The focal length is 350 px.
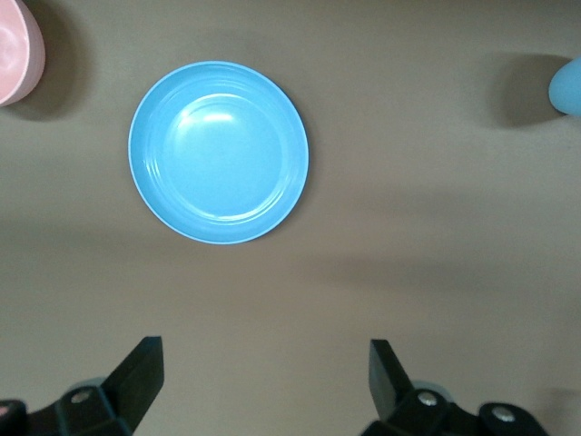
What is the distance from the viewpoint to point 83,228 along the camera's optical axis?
0.43 meters

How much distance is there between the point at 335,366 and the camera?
471 mm

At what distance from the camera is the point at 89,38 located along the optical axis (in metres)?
0.38

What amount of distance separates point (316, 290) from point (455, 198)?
0.20 metres

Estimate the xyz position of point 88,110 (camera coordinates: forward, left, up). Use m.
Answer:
(0.398, 0.234, 0.125)

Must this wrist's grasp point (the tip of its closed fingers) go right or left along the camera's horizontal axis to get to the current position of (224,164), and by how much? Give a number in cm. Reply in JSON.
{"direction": "left", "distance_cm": 6.8}

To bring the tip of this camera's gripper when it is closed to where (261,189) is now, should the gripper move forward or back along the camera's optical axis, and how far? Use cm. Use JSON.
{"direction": "forward", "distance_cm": 24.6}

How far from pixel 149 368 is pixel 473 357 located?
1.508 feet

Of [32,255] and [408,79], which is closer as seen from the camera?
[408,79]

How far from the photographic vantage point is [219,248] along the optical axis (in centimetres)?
43.5

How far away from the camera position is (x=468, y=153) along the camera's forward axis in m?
0.40

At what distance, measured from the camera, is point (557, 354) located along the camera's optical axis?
459mm

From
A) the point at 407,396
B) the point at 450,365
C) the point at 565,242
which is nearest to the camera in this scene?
the point at 407,396

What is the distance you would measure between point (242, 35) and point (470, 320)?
0.44 meters

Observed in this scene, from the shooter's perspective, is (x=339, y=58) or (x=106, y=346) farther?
(x=106, y=346)

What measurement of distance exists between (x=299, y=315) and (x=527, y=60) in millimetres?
392

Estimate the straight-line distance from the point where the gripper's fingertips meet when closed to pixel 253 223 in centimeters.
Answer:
25.7

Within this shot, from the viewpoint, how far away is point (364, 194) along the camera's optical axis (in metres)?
0.41

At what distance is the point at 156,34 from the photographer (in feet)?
1.24

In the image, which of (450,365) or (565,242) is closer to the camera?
(565,242)

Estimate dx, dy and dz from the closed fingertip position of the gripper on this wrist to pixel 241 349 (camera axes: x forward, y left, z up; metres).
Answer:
(0.305, 0.057, -0.114)

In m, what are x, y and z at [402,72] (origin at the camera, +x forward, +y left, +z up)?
(0.380, -0.119, 0.160)

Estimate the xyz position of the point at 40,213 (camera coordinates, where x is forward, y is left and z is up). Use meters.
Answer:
(0.429, 0.311, 0.008)

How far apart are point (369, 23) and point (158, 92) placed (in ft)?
0.77

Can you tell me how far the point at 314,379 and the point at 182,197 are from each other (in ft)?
0.98

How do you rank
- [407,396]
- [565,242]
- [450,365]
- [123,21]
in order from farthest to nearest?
[450,365] → [565,242] → [123,21] → [407,396]

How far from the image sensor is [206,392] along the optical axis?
1.599 feet
